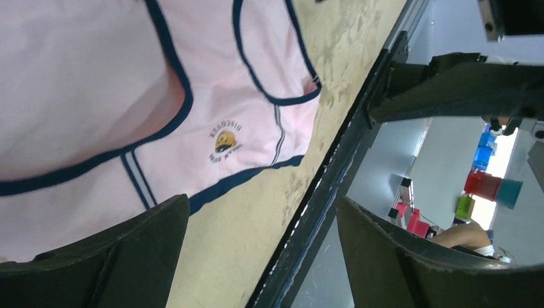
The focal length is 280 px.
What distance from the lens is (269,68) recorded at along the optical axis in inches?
10.61

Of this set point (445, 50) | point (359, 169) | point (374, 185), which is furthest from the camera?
point (445, 50)

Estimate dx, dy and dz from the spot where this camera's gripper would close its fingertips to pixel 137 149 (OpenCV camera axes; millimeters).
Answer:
(-86, -29, 37)

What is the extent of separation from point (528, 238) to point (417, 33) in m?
2.51

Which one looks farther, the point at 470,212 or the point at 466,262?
the point at 470,212

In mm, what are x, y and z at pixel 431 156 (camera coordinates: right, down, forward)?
(1401, 14, 2473)

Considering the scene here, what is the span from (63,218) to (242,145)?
145 mm

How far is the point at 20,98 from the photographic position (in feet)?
0.44

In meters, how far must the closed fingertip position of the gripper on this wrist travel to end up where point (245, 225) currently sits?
0.17

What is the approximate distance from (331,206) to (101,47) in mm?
398

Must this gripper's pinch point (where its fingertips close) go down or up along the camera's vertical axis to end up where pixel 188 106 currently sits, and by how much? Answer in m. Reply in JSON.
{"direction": "up", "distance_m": 0.061}

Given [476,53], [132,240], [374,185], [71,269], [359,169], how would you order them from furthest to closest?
1. [374,185]
2. [359,169]
3. [476,53]
4. [132,240]
5. [71,269]

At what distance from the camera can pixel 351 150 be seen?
48.5 cm

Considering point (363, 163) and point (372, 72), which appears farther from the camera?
point (363, 163)

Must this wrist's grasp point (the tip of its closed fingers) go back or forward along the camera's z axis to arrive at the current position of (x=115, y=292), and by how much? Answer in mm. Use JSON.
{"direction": "back", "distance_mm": 68}

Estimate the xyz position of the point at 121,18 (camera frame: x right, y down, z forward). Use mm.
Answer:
(-89, -79, 159)

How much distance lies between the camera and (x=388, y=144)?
25.77 inches

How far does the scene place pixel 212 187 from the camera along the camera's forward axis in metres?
0.25

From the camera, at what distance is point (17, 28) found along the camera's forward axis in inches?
5.00

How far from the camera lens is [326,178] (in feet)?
1.43

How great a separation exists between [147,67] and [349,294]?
746mm

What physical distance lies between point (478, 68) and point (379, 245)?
0.14m

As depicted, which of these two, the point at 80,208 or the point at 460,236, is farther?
the point at 460,236

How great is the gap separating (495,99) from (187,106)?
192 mm

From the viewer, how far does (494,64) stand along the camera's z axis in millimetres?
158

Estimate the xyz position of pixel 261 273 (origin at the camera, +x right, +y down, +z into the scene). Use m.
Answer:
(-0.019, 0.154, 0.360)

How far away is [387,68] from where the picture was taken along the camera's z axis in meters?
0.50
